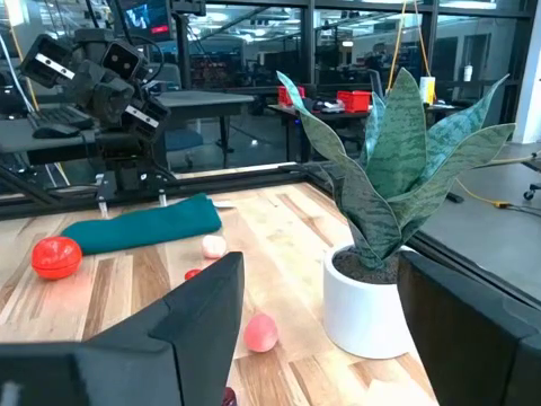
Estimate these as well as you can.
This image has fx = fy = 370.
Where does the white pot at pixel (x=365, y=325) sit laterally compared with the fingertips, in cm?
Answer:
5.3 cm right
In the camera's picture, would you move the gripper up or down to point at the white pot at pixel (x=365, y=325)?
Answer:
down
